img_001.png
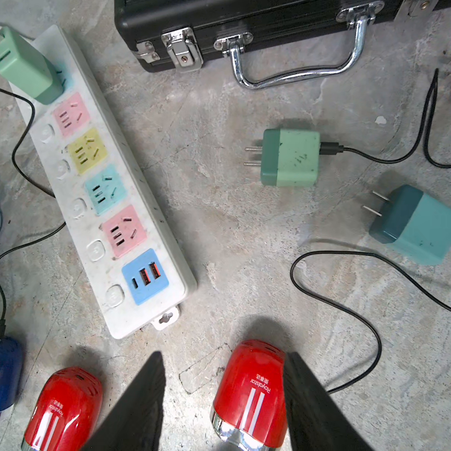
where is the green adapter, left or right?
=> Right
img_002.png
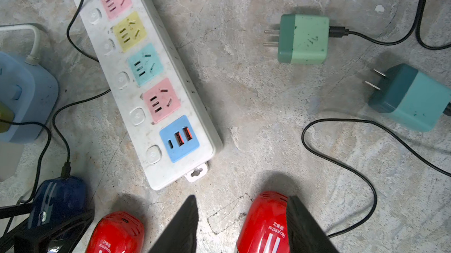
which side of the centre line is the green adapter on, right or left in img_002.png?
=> Right
